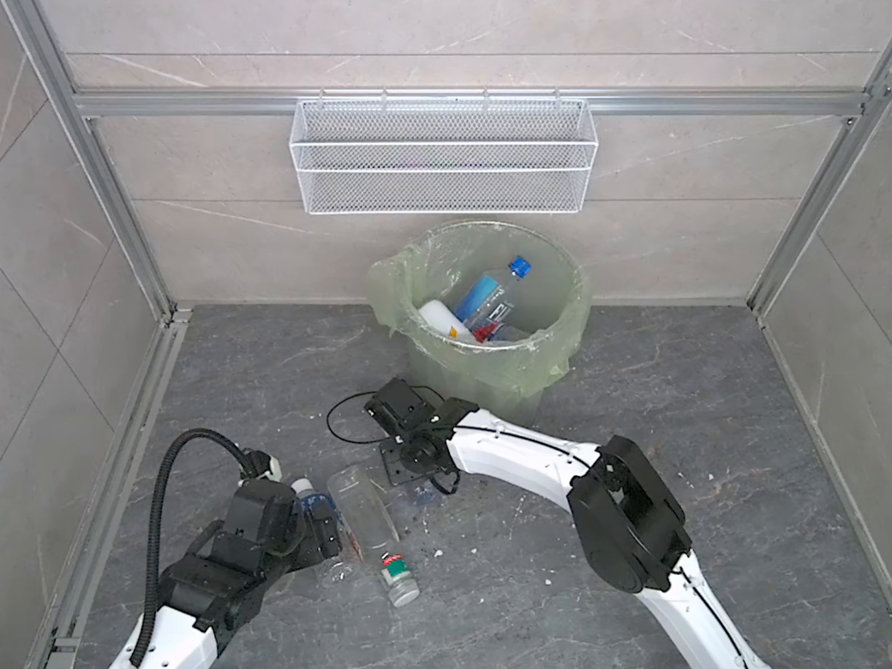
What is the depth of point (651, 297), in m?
1.25
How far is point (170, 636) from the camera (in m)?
0.52
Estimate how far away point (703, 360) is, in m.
1.15
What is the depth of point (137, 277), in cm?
116.5
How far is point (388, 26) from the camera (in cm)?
85.5
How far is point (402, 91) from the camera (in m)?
0.92
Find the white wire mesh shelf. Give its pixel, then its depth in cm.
(347, 164), 95.2 cm
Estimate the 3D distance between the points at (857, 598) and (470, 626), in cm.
54.5
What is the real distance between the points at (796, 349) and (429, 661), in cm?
88.7
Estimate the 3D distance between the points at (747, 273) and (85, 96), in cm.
118.7
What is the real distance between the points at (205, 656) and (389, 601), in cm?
35.3
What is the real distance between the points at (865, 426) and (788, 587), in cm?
30.1
